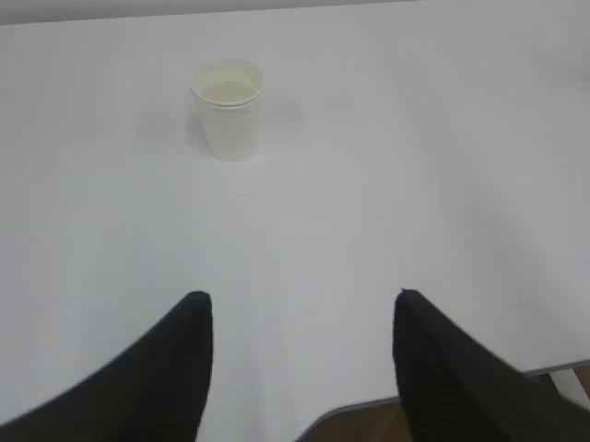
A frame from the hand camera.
5.2in forward along the gripper axis — would that still leave it short of the cup near 228,110? Answer yes or no.
yes
For alignment with the cup near 228,110, would you move the gripper left or right?
left
